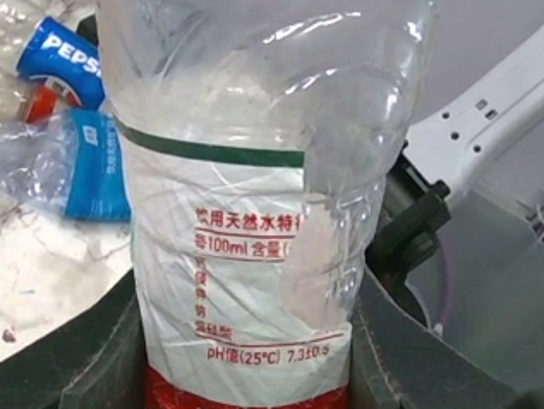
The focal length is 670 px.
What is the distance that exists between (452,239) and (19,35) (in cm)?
48.4

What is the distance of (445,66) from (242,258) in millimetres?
733

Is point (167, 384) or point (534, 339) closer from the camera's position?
point (167, 384)

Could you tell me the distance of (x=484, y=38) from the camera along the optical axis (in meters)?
0.741

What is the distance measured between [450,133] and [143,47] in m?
0.430

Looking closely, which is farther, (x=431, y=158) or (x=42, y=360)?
(x=431, y=158)

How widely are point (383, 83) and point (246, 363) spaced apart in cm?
4.3

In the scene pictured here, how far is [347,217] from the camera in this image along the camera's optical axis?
0.309 feet

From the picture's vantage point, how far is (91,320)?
0.103 m

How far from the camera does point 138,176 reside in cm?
9.4

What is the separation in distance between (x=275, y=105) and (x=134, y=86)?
0.064ft

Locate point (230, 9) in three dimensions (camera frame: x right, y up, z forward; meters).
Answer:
(-0.005, 0.024, 0.083)

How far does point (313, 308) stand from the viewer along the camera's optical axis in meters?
0.095

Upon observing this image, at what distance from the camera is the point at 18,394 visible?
0.074 m

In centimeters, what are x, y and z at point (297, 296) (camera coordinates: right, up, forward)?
(0.4, -1.3, 9.3)

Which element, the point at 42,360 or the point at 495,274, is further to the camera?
the point at 495,274

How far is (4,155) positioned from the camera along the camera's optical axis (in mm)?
506

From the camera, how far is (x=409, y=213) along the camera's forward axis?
1.589 ft

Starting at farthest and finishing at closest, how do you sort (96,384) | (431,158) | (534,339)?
(534,339) > (431,158) > (96,384)

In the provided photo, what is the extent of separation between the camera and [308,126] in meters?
0.087

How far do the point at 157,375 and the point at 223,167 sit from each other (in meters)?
0.036

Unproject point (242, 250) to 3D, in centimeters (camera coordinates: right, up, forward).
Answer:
(-0.4, -0.6, 9.0)

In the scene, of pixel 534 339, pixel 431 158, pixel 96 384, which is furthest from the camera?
pixel 534 339
